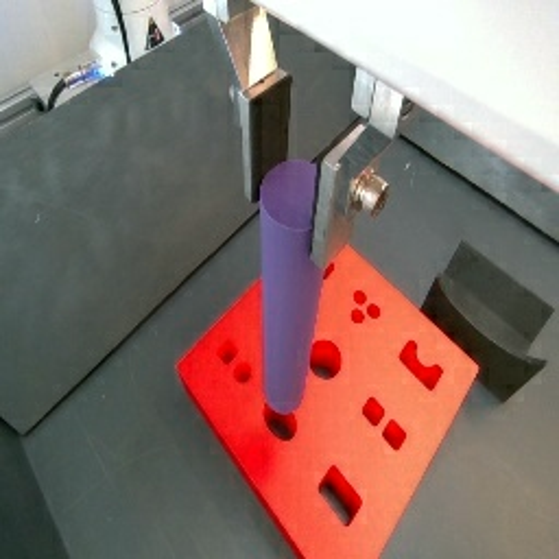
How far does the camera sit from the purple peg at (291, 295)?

17.0cm

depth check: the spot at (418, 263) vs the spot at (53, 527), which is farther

the spot at (418, 263)

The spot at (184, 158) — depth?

45.1cm

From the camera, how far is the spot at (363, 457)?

31.8cm

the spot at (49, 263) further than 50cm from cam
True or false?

false

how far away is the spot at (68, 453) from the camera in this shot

36.6cm

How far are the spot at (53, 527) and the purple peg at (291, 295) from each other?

32.7cm

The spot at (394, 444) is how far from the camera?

34.8cm

